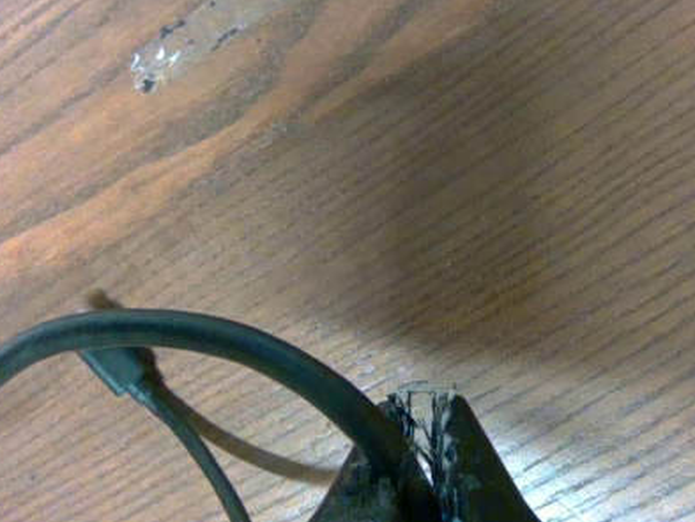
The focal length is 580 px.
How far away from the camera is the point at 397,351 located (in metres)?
0.160

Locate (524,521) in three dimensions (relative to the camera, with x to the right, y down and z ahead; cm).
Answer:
(1.8, 2.7, 5.9)

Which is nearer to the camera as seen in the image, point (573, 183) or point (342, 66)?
point (573, 183)

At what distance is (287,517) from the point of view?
6.54 inches

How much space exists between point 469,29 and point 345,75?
0.038 meters

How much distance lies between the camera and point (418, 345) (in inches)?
6.22

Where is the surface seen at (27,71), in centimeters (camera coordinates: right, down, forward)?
(-10.5, -6.3, 19.9)

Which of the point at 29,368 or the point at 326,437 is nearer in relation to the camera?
the point at 326,437

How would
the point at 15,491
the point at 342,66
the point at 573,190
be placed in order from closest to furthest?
the point at 573,190 → the point at 342,66 → the point at 15,491

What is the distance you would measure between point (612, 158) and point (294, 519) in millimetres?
133

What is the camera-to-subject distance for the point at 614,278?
0.473 feet

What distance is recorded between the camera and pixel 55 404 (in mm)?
189

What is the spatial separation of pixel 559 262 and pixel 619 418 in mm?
43

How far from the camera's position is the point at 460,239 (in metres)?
0.156

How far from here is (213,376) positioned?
17.4 cm

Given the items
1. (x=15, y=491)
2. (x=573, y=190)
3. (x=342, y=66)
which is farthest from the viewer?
(x=15, y=491)

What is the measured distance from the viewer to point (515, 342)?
0.494 feet

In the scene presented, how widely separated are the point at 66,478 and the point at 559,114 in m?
0.182

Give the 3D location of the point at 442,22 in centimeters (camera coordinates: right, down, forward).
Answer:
(2.8, -6.9, 16.1)

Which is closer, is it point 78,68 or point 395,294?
point 395,294

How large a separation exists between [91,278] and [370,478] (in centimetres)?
14.2

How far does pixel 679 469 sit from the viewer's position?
0.138m

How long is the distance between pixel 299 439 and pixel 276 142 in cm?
8.6
